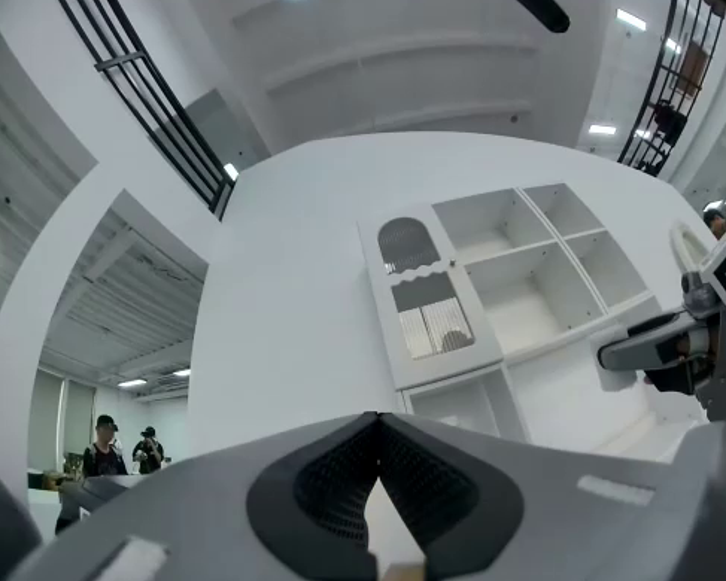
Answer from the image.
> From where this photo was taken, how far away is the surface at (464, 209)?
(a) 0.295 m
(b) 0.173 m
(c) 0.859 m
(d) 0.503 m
c
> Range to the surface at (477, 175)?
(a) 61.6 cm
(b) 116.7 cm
b
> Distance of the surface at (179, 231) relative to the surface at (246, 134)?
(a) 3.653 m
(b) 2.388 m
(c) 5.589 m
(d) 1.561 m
b
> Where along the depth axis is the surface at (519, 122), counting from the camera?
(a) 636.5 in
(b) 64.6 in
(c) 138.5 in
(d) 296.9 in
c
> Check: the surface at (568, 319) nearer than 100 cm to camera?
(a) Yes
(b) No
a
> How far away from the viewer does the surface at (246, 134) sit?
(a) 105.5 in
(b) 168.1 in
a
